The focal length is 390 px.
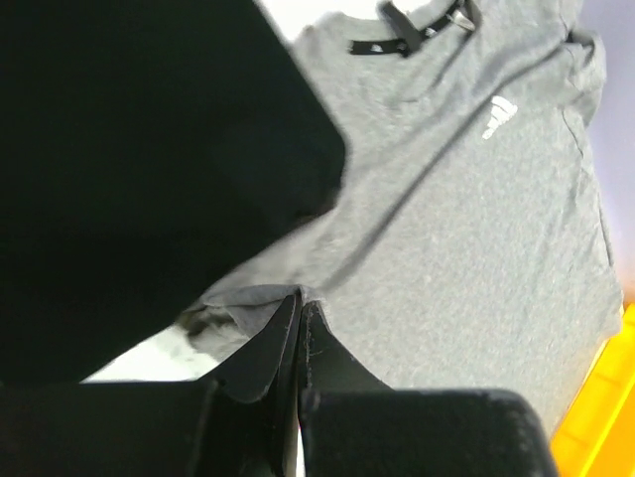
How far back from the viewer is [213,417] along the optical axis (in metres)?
0.038

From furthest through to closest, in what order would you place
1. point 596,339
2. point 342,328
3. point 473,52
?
point 596,339
point 473,52
point 342,328

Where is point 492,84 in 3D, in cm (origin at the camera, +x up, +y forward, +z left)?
(16.2, 39.7, -17.5)

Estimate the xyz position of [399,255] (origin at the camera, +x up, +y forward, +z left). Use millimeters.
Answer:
(-14, 380, -74)

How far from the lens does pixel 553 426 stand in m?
0.653

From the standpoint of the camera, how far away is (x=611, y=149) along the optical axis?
1.823 ft

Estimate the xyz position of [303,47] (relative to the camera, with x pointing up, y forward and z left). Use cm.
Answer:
(14.6, 28.8, 1.6)

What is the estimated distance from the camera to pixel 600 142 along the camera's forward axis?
1.823 ft

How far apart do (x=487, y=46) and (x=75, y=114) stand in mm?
386

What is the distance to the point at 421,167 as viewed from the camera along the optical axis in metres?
0.376

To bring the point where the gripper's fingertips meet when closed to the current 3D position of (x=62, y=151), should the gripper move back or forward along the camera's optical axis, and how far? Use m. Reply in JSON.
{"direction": "forward", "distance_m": 0.051}

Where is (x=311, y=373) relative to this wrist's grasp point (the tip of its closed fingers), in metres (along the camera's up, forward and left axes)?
(-0.003, -0.069, -0.006)

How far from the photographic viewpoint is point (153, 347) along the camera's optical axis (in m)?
0.266

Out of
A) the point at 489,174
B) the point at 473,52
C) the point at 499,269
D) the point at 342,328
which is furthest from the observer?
the point at 499,269

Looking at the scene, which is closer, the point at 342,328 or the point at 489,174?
the point at 342,328

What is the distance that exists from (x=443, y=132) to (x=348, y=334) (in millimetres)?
218

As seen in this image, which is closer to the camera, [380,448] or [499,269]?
[380,448]

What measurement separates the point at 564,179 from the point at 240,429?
601 millimetres

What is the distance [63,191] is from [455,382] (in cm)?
44.8

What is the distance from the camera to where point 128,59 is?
20.1cm

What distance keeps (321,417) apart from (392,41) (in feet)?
1.170

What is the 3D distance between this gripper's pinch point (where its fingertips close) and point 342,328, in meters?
0.218

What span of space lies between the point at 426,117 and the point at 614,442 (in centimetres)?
62.9

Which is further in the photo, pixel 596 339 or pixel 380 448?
pixel 596 339

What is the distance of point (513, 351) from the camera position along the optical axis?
1.755ft

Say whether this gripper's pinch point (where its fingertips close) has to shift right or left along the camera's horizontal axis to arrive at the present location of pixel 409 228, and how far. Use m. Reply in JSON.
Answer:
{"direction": "right", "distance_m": 0.092}

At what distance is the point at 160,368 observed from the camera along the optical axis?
0.272m
